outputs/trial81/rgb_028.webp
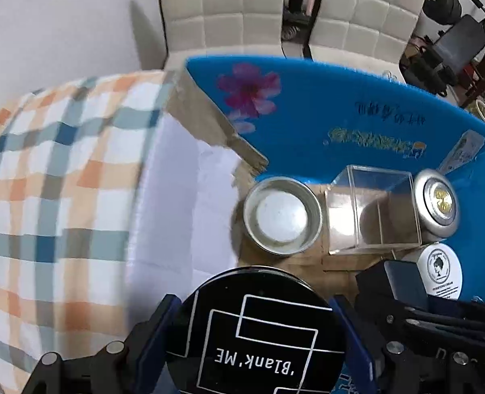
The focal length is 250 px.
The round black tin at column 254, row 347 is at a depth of 82 mm.
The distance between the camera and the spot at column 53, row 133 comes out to 245 mm.
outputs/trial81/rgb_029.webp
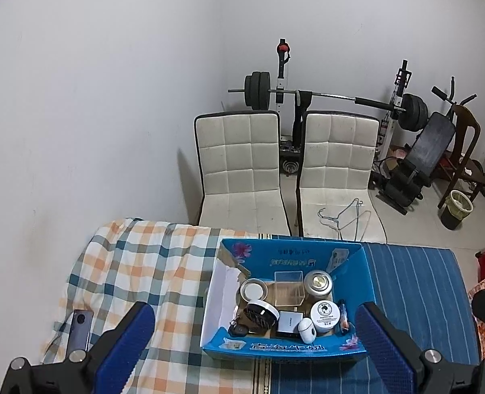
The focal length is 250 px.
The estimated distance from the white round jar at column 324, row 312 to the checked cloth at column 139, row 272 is 481 mm.
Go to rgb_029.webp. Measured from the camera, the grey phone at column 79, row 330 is 478 mm away.
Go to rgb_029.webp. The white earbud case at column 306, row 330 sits 435 mm from the camera.
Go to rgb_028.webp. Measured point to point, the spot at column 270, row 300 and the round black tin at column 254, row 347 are 20 mm apart.
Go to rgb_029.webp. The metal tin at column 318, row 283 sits 507 mm from the camera.
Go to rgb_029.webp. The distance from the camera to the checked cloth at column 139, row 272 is 606 mm.
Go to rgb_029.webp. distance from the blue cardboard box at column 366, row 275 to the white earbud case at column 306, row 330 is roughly 175 mm
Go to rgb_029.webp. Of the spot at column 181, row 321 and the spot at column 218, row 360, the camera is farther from the spot at column 181, row 321.
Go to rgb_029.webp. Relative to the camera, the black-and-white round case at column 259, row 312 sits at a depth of 470 mm.
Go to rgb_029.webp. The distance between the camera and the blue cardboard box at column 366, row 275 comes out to 466 mm.
